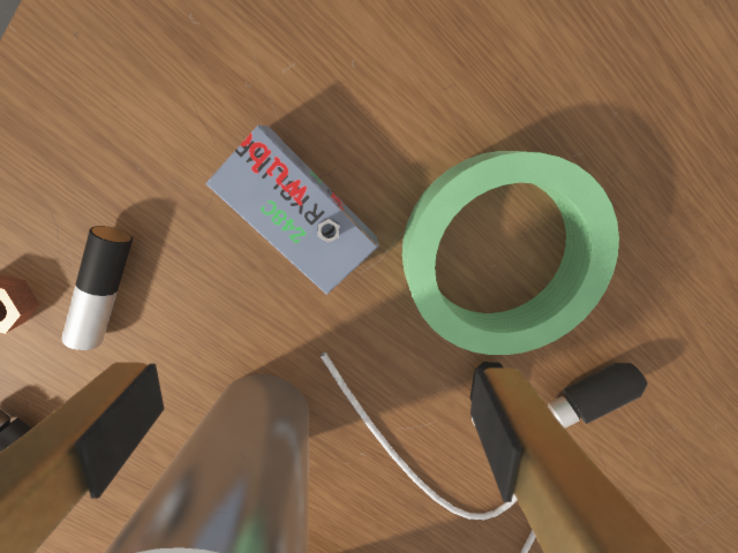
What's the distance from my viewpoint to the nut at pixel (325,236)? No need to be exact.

Approx. 18 centimeters

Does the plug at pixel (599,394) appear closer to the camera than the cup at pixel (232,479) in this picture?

No

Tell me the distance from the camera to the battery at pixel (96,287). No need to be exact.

Approx. 19 centimeters

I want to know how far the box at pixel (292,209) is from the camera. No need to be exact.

Approx. 18 centimeters

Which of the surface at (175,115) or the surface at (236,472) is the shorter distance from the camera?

The surface at (236,472)

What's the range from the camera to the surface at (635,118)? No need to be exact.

Approx. 19 centimeters

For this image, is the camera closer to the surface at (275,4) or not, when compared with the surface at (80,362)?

Yes

